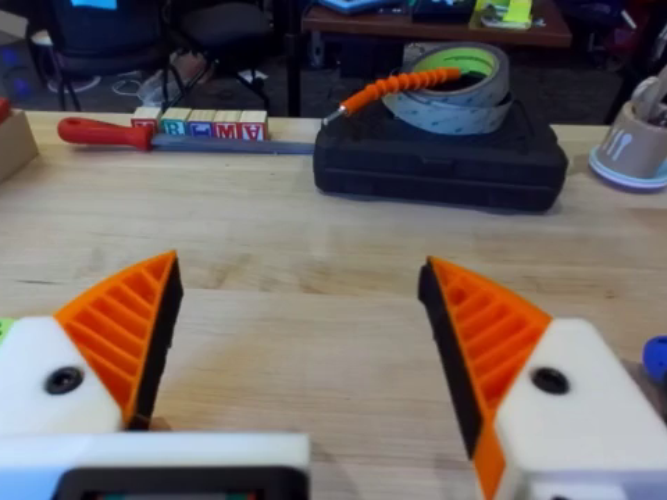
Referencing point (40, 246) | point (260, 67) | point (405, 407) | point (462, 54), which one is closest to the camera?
point (405, 407)

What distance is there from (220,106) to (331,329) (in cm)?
246.4

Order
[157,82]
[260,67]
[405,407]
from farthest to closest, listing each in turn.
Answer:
[260,67] > [157,82] > [405,407]

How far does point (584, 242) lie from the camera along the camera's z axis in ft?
1.56

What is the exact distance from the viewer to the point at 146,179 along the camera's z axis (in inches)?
20.78

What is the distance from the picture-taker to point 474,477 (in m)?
0.30

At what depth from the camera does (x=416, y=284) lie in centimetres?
42.2

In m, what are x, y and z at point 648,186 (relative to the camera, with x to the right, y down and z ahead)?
(0.315, -0.064, 0.533)

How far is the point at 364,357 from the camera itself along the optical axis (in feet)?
1.19

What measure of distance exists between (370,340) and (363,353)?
0.01 metres

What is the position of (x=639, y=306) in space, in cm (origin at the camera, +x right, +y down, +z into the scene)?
(23.9, 4.4, 41.6)

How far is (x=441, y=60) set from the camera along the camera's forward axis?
0.55 meters

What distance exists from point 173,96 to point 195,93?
122mm

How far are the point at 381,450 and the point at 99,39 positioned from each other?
85.50 inches

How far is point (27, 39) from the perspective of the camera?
2.77 metres

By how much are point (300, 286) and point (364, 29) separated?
3.698 ft

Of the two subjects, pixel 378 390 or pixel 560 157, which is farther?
pixel 560 157

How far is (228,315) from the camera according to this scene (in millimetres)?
385

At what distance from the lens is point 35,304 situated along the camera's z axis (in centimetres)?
38.3

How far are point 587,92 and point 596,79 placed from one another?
23.6cm

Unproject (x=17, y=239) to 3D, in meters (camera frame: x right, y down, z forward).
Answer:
(-0.287, -0.009, 0.441)

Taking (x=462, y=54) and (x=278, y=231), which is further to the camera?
(x=462, y=54)
